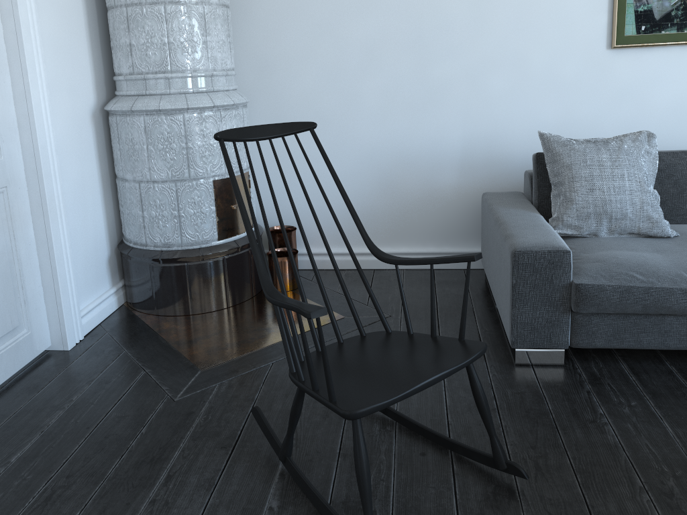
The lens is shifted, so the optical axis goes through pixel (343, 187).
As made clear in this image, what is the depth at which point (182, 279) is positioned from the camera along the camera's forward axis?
2905 millimetres

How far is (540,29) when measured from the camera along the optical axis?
123 inches

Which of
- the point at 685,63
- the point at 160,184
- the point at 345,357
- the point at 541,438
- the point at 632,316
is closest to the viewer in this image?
the point at 345,357

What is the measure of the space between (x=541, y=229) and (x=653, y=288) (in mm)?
461

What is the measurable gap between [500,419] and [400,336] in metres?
0.51

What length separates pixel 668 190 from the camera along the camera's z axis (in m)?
2.81

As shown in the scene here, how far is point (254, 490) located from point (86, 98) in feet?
6.57

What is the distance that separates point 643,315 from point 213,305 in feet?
6.35

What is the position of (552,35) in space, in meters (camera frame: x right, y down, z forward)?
(1.11, -0.80, 3.13)

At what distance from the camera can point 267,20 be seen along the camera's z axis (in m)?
3.29

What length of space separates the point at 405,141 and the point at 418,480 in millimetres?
1975

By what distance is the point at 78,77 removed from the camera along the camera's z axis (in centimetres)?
279

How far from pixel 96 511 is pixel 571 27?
297 centimetres

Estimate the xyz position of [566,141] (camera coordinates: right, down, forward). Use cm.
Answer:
(103, -21, 272)

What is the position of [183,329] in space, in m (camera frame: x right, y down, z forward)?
(-0.75, 0.67, 2.78)

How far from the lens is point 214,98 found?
9.37 feet

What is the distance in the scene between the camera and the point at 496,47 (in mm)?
3179

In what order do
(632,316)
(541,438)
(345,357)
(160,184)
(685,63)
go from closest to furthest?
(345,357)
(541,438)
(632,316)
(160,184)
(685,63)

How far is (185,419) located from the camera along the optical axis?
6.76 feet

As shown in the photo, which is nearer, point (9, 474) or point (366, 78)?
point (9, 474)

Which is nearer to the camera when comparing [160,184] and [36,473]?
[36,473]

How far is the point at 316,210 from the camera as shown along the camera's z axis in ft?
11.4

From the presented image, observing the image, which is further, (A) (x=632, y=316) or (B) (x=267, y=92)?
(B) (x=267, y=92)
